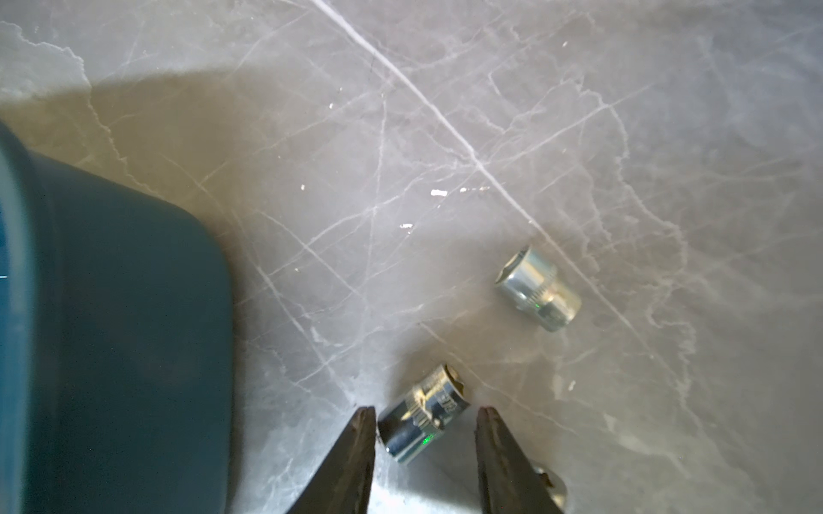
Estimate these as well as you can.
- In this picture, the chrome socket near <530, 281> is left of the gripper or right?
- Right.
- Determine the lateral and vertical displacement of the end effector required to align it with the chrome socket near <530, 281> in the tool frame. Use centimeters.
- 3.4 centimeters right / 4.2 centimeters up.
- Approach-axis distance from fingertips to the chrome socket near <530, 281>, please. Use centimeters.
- Roughly 1.4 centimeters.
